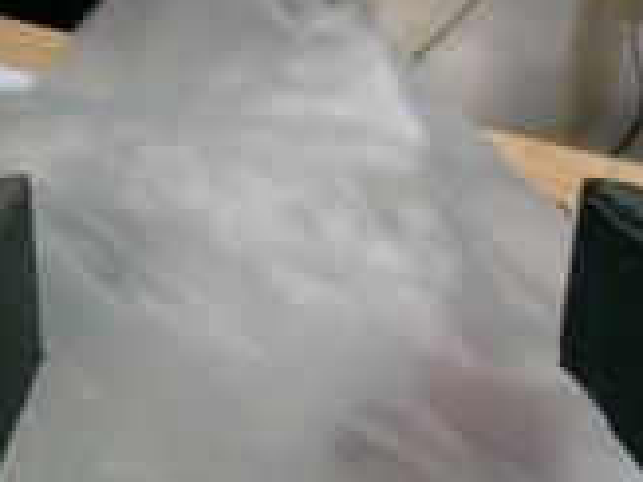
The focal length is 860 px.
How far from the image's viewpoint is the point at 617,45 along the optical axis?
1790mm

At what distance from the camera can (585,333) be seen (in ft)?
0.345

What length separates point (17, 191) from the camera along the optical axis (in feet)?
0.323

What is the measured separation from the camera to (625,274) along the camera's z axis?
0.313 feet

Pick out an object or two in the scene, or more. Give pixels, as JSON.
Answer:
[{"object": "blurred bag", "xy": [289, 187]}]

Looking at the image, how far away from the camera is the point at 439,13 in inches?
93.83

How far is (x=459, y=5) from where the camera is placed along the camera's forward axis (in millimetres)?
2431

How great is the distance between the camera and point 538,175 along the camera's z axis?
0.524 m

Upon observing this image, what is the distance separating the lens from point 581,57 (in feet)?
5.281
